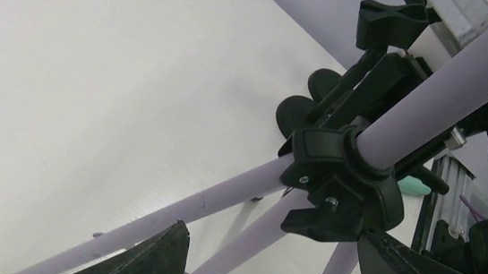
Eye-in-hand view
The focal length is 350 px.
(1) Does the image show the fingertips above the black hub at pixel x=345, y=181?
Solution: No.
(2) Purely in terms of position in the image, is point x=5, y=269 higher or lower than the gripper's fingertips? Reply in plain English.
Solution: Point x=5, y=269 is lower in the image.
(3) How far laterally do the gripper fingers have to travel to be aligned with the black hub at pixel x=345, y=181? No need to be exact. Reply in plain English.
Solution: 3 centimeters to the right to line up with the black hub at pixel x=345, y=181.
